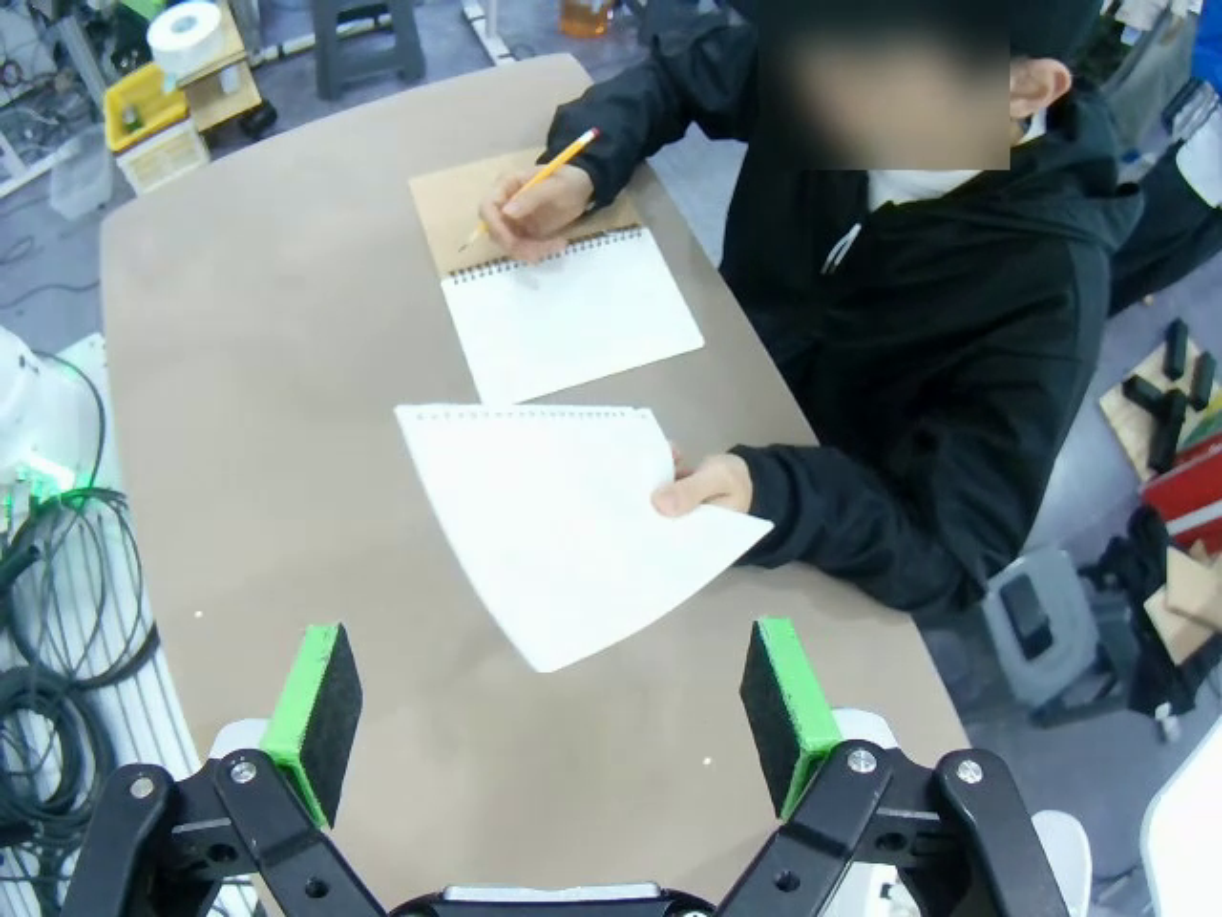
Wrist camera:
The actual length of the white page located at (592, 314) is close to 20.5 centimeters.
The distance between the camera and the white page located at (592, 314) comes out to 61.7 centimeters.
